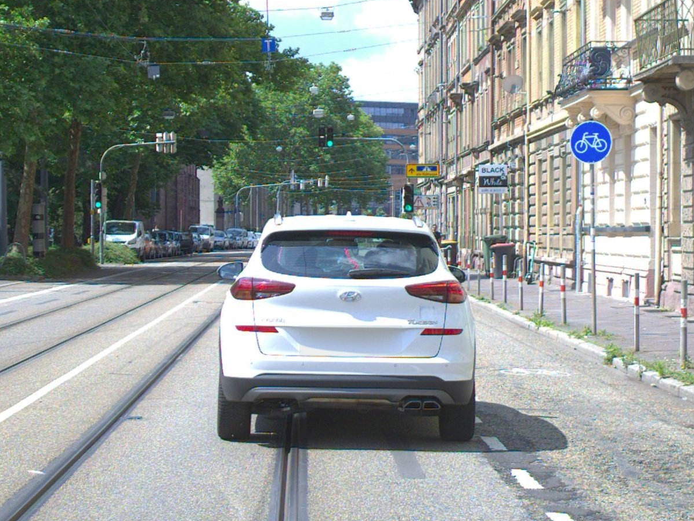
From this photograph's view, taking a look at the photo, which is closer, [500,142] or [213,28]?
[213,28]

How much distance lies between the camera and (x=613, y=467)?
1320 cm

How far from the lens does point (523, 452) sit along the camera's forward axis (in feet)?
45.9

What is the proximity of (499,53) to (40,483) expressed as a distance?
62.1 meters

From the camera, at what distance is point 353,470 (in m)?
12.8

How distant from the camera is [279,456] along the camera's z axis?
1363cm

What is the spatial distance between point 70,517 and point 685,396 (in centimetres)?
1005

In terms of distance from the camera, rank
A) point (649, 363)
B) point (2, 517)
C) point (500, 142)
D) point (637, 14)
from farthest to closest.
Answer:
point (500, 142)
point (637, 14)
point (649, 363)
point (2, 517)

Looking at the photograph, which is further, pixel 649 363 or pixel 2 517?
pixel 649 363

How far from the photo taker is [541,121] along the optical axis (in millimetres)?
59786

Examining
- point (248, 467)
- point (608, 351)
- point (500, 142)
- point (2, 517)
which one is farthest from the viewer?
point (500, 142)

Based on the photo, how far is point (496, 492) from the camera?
11.8 meters

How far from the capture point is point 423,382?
43.8 feet

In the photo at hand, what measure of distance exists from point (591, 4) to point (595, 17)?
421mm

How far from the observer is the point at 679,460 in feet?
44.8

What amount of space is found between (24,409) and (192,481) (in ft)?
15.5

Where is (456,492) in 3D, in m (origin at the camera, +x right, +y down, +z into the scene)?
(0.64, 1.35, 11.65)

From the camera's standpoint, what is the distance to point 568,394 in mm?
19027

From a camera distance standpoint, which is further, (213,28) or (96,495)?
(213,28)

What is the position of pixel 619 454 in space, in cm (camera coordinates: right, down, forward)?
(191, 135, 1393)

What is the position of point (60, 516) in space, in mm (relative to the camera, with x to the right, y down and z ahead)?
(-1546, 1371, 10716)

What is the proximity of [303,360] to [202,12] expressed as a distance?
48.7 metres

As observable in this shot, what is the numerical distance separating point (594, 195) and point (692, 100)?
14.9 m
